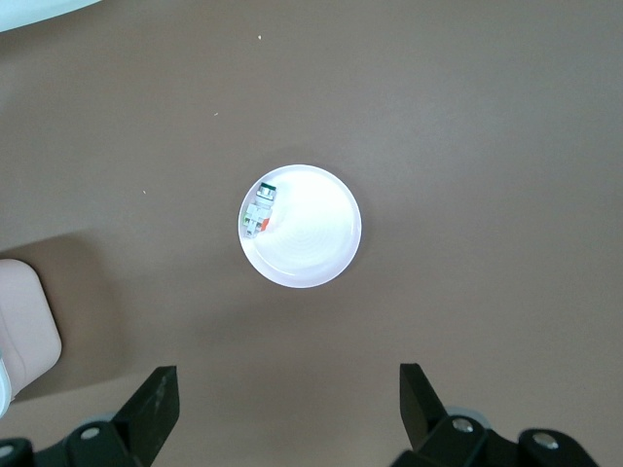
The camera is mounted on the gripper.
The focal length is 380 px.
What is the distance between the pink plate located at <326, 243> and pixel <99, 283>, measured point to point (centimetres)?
38 centimetres.
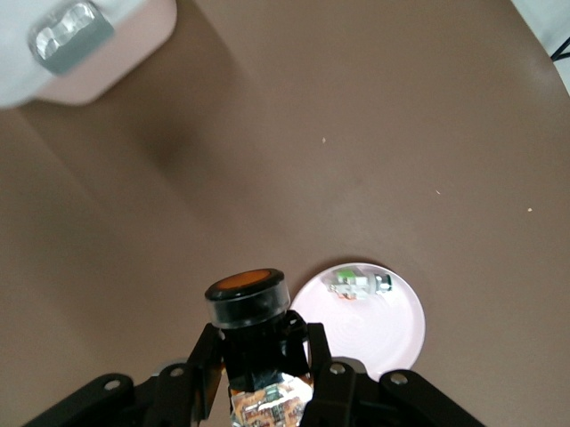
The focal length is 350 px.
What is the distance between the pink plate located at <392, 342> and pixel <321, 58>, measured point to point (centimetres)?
39 centimetres.
